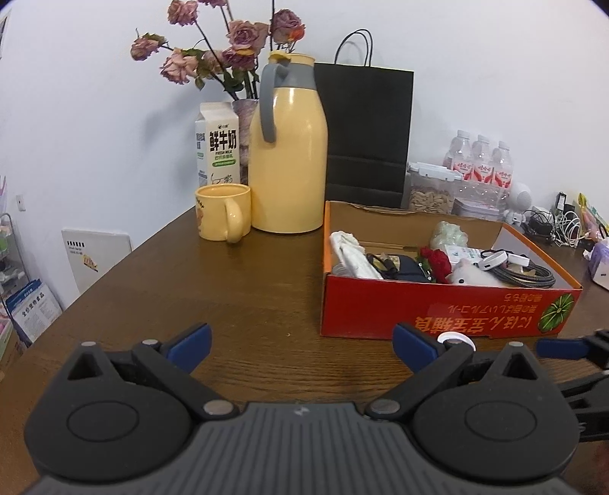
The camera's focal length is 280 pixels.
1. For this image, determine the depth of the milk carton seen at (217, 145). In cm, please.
51.6
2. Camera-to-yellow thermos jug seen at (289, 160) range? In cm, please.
44.2
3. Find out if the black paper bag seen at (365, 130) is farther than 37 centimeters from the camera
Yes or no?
yes
